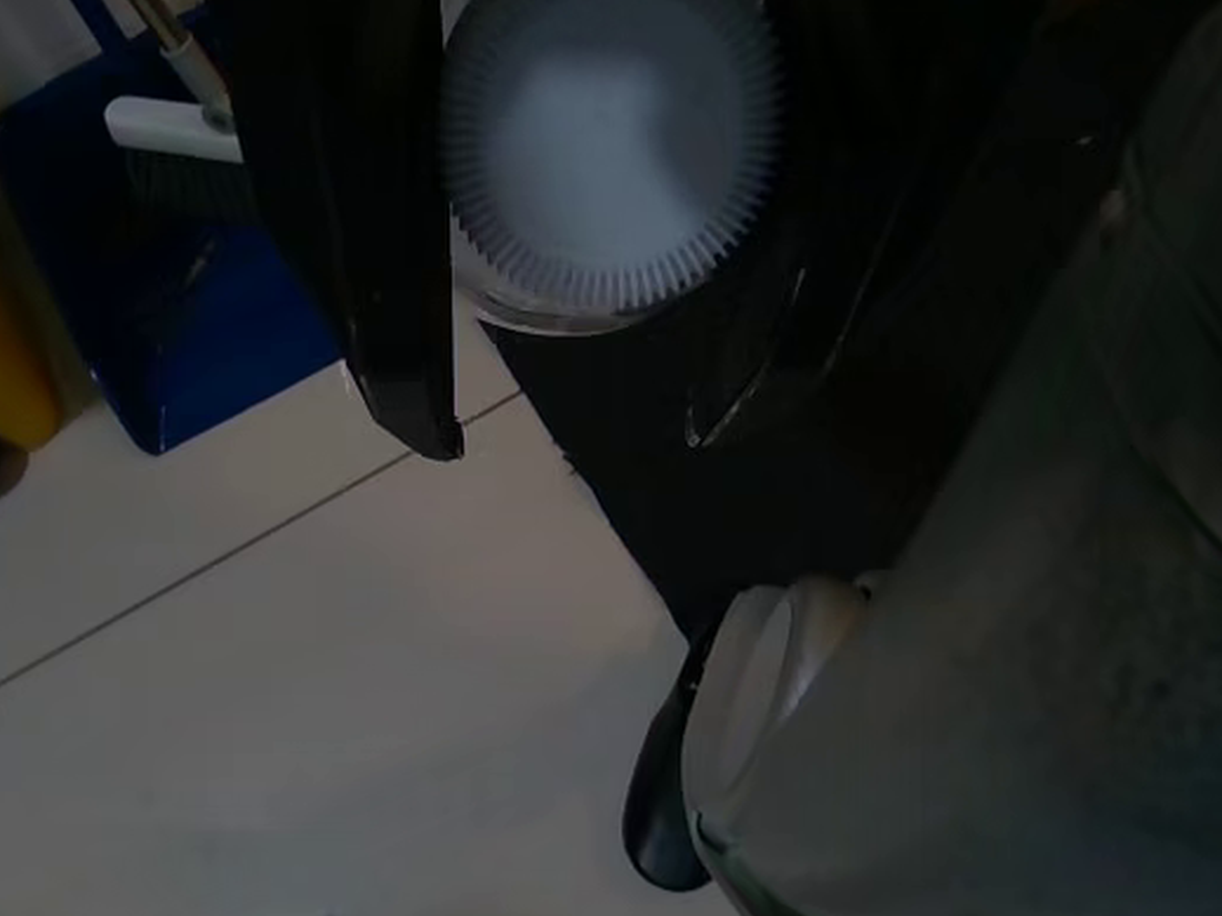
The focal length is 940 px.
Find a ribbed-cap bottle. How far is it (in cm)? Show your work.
Position in the image: (608, 144)
Opposite edges: (441, 151), (775, 151)
Apparent size = 775 − 441 = 334 px
True size ≈ 2.8 cm
Distance = focal length × true size ÷ apparent size = 940 × 2.8 ÷ 334 = 7.9 cm
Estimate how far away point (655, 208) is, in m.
0.079
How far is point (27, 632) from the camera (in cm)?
69.0
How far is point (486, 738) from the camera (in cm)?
62.7
